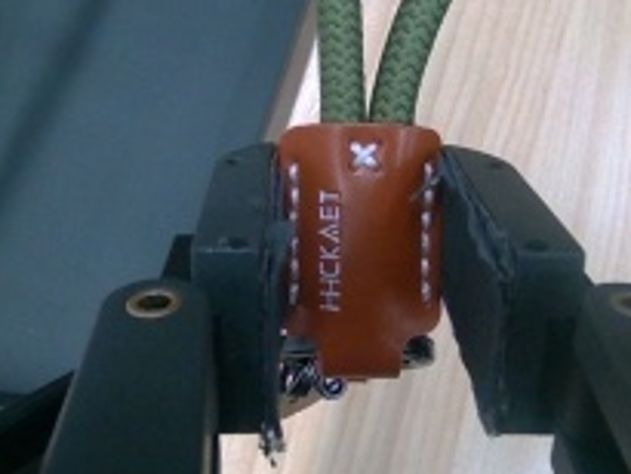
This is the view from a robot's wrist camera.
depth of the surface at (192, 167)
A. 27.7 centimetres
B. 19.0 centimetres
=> A. 27.7 centimetres
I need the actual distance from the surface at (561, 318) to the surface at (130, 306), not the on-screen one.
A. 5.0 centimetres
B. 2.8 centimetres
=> A. 5.0 centimetres
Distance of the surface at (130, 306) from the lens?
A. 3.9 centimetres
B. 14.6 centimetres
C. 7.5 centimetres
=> C. 7.5 centimetres
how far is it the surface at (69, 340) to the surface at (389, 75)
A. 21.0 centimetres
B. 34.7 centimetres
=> A. 21.0 centimetres
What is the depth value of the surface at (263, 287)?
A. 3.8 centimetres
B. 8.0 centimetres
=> B. 8.0 centimetres
